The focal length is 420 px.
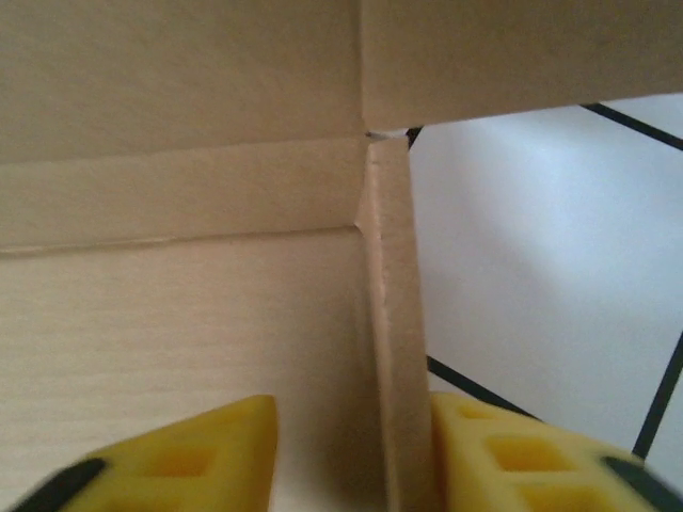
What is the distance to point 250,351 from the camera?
0.118 meters

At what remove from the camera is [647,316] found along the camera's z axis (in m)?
0.123

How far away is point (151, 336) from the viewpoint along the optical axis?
121 millimetres

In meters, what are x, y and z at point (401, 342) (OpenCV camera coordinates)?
(0.010, 0.014, 0.071)

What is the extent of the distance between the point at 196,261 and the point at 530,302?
0.099 m

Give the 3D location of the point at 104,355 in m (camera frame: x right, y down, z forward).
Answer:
(-0.069, 0.028, 0.121)

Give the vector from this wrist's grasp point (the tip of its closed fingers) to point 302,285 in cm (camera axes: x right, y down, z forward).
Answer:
(-1.3, -2.7, 2.7)

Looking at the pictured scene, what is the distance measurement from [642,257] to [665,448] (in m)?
0.054

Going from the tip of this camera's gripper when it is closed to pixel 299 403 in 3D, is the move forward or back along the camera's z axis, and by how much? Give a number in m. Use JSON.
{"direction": "forward", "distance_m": 0.021}

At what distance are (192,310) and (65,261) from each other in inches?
1.73

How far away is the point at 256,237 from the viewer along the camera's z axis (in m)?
0.122

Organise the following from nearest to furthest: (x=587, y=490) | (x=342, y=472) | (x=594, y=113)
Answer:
(x=587, y=490)
(x=342, y=472)
(x=594, y=113)

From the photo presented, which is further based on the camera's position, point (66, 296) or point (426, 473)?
point (66, 296)

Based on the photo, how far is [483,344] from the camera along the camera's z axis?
0.406 ft

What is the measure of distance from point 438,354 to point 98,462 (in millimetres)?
89

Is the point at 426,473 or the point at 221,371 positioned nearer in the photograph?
the point at 426,473

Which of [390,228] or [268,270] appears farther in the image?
[268,270]

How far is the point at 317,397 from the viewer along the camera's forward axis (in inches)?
4.52

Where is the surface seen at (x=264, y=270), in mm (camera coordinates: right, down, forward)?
(-22, 3, 121)

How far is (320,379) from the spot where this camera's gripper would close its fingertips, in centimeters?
2.4

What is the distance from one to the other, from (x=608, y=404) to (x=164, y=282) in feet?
0.432

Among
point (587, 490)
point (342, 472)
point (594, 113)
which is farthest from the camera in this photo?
point (594, 113)

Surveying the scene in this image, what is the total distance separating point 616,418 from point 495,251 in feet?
0.188

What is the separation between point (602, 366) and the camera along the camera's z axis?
120 millimetres

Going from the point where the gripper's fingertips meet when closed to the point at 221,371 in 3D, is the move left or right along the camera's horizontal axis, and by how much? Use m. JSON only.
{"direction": "left", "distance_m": 0.036}

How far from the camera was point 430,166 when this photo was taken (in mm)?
137

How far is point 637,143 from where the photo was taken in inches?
5.28
